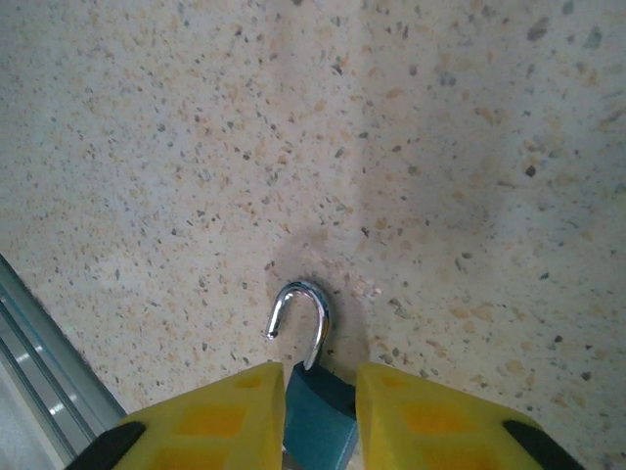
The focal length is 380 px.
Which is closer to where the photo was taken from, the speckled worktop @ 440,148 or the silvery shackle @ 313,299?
the speckled worktop

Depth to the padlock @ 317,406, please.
10.5cm

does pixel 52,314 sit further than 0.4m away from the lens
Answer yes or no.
no

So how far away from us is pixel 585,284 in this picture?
7.6cm

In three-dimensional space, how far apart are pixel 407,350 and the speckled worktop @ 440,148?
5.1cm

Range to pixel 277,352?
12.4cm

